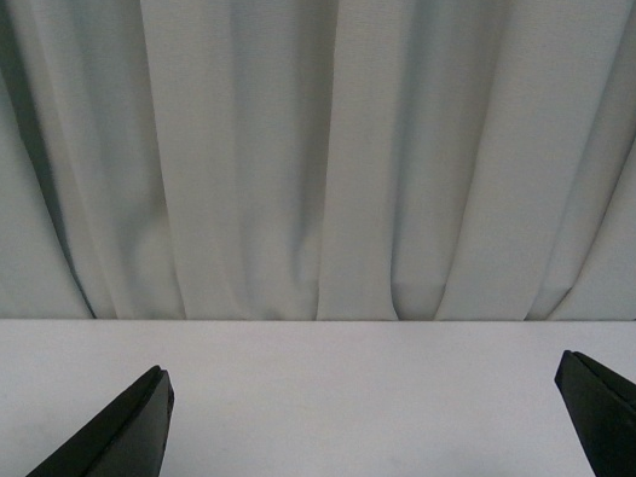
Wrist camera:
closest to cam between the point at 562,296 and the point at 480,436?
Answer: The point at 480,436
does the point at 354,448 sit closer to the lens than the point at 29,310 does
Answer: Yes
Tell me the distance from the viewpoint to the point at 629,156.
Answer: 40.4 centimetres
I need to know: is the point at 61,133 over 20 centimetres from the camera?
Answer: Yes
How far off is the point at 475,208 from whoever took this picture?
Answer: 42.0 centimetres
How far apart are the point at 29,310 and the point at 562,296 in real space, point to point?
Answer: 57.3 centimetres
